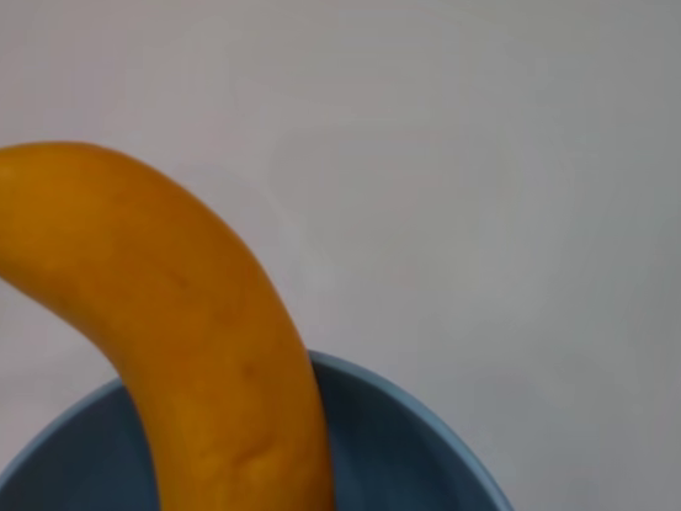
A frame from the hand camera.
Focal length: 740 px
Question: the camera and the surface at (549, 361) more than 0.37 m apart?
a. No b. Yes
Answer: a

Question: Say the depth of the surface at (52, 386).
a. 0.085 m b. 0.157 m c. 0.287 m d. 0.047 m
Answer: c

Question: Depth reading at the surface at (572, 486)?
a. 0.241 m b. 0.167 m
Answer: a

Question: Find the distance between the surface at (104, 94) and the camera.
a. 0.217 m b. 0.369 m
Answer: b

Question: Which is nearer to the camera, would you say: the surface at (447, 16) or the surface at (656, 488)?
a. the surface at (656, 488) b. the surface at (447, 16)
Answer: a

